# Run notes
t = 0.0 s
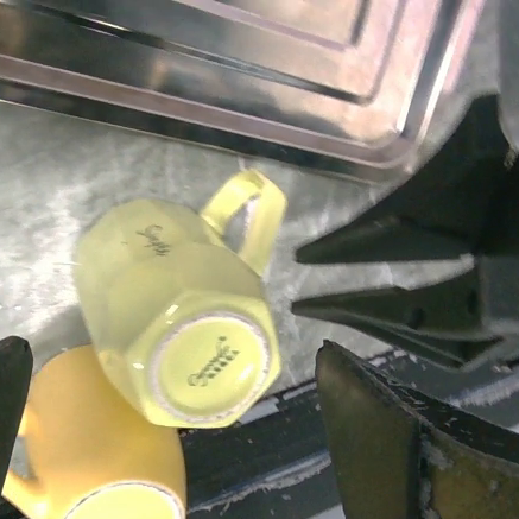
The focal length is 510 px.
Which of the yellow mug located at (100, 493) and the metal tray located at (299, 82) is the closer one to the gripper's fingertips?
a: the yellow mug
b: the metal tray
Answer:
a
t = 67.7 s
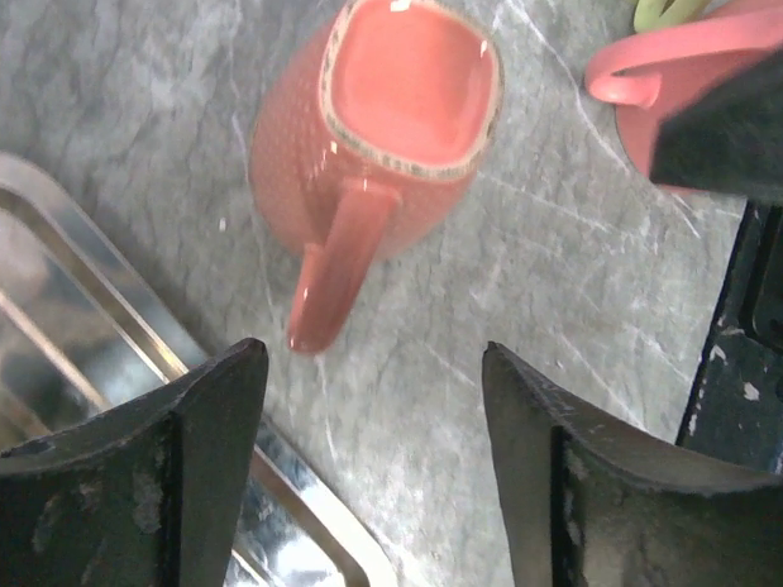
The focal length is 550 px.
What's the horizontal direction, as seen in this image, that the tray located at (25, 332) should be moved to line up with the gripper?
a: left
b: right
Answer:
b
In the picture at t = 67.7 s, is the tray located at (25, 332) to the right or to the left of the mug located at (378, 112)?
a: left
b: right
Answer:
a
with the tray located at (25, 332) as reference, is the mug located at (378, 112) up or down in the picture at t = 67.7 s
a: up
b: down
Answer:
a
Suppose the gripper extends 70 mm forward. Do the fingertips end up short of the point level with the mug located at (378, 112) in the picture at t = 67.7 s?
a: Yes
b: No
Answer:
b
